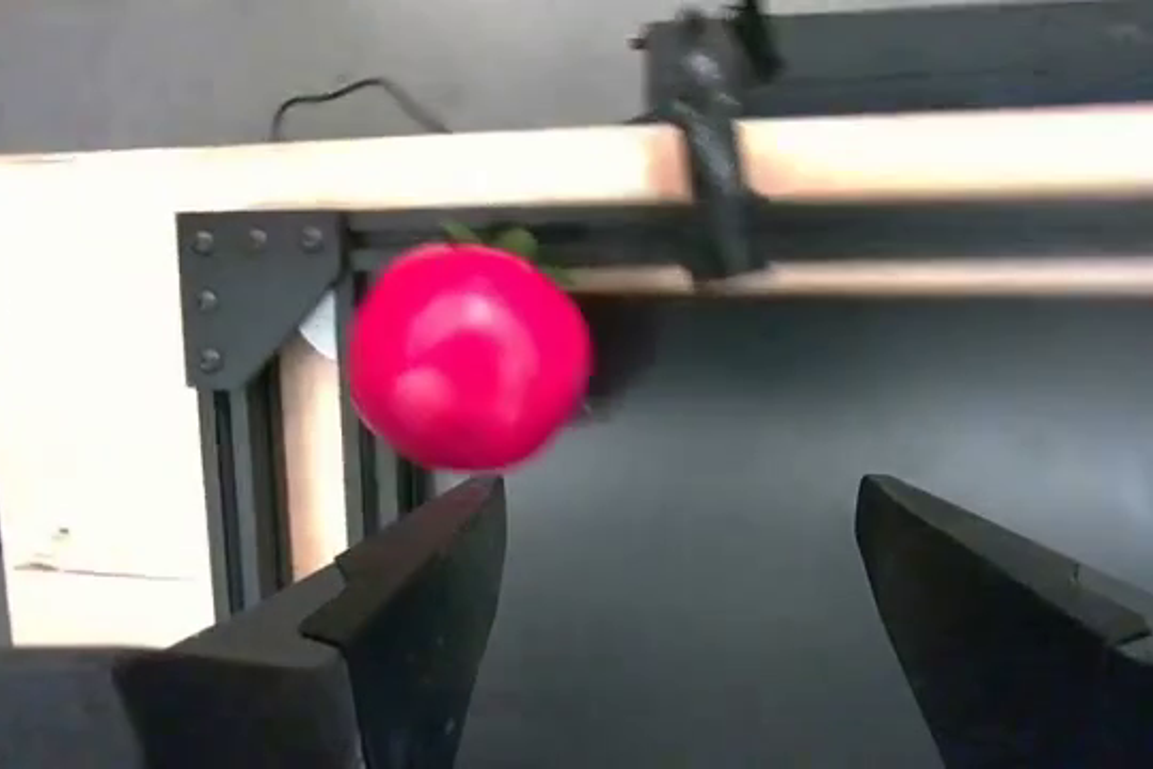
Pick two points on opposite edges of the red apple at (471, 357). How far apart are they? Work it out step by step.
Real size ≈ 6.6 cm
Endpoints: (351, 357), (592, 357)
Apparent size = 592 - 351 = 241 px
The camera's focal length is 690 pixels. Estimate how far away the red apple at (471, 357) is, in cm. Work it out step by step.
Depth = focal length * real size / apparent size = 690 * 6.6 / 241 = 18.9 cm
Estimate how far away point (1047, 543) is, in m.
0.22
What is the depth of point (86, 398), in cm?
25.9
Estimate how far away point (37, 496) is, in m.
0.27
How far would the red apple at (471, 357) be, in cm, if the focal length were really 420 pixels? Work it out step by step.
Depth = focal length * real size / apparent size = 420 * 6.6 / 241 = 11.5 cm
